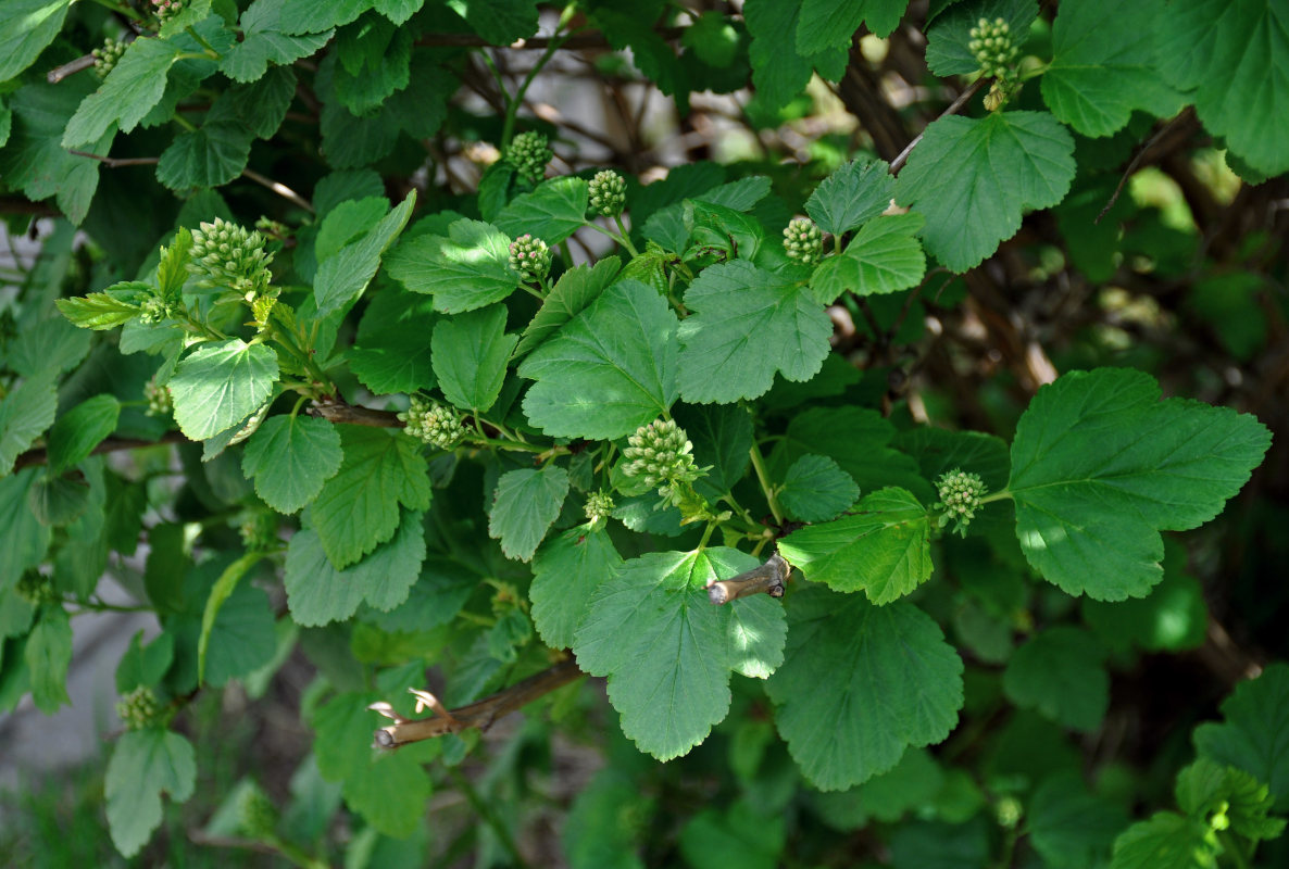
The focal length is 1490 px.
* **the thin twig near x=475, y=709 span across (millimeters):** 8
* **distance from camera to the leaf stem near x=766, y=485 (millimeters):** 412
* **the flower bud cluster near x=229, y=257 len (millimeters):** 24
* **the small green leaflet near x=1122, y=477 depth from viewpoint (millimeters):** 399
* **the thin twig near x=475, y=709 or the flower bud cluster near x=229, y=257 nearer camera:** flower bud cluster
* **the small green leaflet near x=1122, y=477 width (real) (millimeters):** 60
